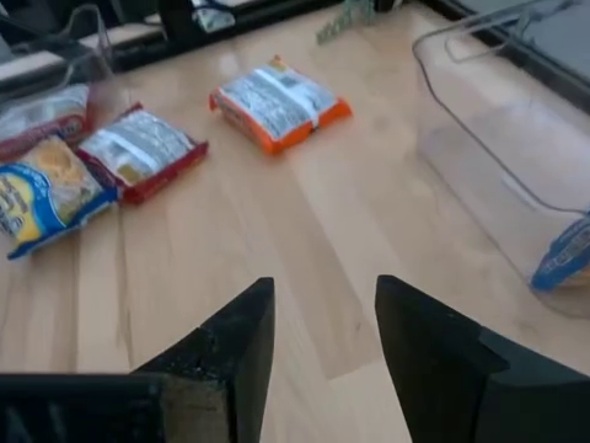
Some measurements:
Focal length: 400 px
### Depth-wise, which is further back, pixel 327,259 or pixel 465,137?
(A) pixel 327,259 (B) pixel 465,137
B

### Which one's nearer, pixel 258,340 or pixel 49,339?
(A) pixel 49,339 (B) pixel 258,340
B

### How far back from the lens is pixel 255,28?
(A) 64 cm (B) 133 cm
A

